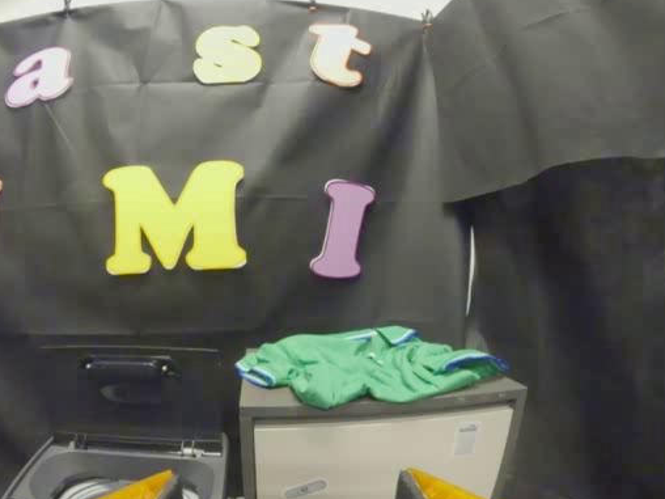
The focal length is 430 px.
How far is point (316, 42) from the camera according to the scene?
117.3 centimetres

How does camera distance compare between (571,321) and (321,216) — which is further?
(321,216)

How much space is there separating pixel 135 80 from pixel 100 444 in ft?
3.519

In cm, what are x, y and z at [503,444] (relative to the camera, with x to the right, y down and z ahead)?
(26.8, 32.4, 55.0)

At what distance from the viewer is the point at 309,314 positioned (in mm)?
1138

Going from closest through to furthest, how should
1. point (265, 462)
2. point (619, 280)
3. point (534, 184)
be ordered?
point (265, 462) < point (619, 280) < point (534, 184)

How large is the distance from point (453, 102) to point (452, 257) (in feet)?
1.717

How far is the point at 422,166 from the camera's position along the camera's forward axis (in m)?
1.234

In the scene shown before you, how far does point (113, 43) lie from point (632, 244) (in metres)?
1.407

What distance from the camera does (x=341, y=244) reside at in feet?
3.843

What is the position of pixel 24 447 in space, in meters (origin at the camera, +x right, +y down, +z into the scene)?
(-0.893, 0.613, 0.875)

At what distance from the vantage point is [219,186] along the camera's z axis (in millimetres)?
1083

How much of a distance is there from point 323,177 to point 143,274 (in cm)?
56.1

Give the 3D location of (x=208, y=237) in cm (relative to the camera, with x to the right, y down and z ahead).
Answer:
(-31.4, -4.1, 107.0)

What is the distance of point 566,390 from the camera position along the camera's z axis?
82.5 centimetres

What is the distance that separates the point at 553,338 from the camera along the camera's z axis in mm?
884

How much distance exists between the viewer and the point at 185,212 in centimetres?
105.6

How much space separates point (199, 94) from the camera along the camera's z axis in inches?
42.42

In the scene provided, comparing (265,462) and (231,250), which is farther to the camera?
(231,250)

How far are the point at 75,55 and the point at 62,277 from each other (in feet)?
2.474

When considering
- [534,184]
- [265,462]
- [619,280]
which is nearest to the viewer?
[265,462]

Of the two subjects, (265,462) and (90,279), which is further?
(90,279)

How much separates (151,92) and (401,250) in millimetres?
864
